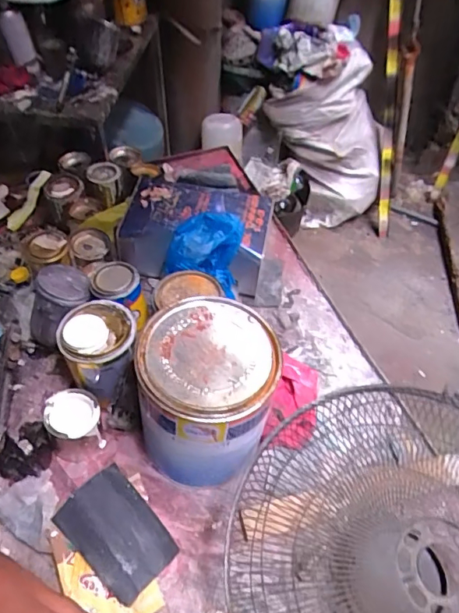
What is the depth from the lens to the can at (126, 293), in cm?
73.3
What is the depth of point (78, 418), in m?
0.634
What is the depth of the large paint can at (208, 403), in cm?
60.9
